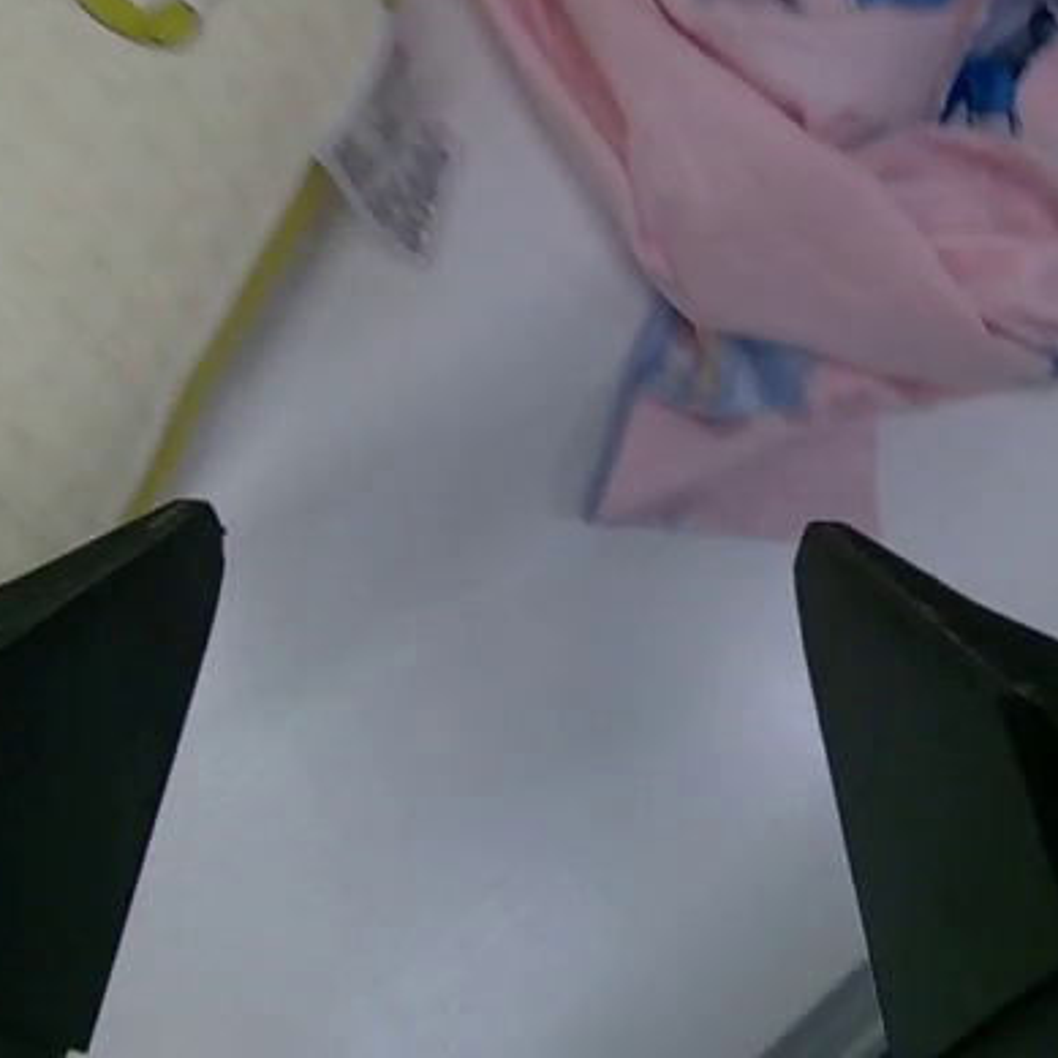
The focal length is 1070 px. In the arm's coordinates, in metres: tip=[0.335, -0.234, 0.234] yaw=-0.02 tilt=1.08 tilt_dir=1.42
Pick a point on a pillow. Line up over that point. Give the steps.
Pillow: at (23, 77)
Where the gripper would land: (382, 576)
Offset right in the image ≈ -0.106 m
Offset up in the image ≈ 0.128 m
Image right, in the arm's axes = (cos(yaw), sin(yaw)) = (cos(-0.02), sin(-0.02)) = (1.000, -0.020)
Image up, in the arm's axes = (-sin(yaw), cos(yaw)) = (0.020, 1.000)
Move = offset right × image right + offset up × image up = -0.106 × (1.000, -0.020) + 0.128 × (0.020, 1.000) = (-0.103, 0.130) m
New position = tip + move = (0.335, -0.234) + (-0.103, 0.130) = (0.232, -0.104) m
Length of the move = √((-0.103)² + 0.130²) = 0.166 m
Lined up before the move (within 0.02 m)? 0.166 ≥ 0.02, so no
